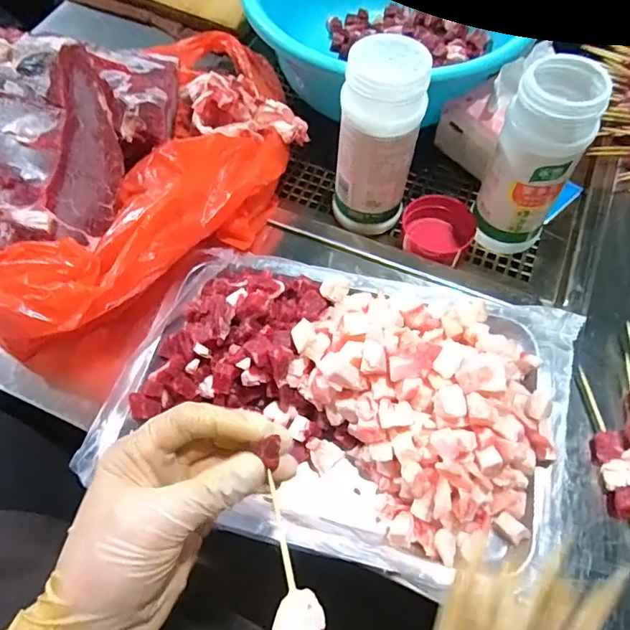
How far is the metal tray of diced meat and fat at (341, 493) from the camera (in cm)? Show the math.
Opposite edges: (88, 429), (561, 529)
True span ≈ 33.5 cm
Apparent span = √((561 − 88)² + (529 − 429)²) = 483 px
Focal length ≈ 500 px
Depth = focal length × true span ÷ apparent span = 500 × 33.5 ÷ 483 = 34.7 cm
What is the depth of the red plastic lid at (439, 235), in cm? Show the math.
Opposite edges: (401, 230), (475, 230)
True span ≈ 6.8 cm
Apparent span = 475 − 401 = 74 px
Depth = focal length × true span ÷ apparent span = 500 × 6.8 ÷ 74 = 45.9 cm
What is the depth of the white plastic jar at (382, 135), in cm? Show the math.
Opposite edges: (392, 34), (368, 235)
True span ≈ 16.9 cm
Apparent span = √((392 − 368)² + (235 − 34)²) = 202 px
Depth = focal length × true span ÷ apparent span = 500 × 16.9 ÷ 202 = 41.8 cm
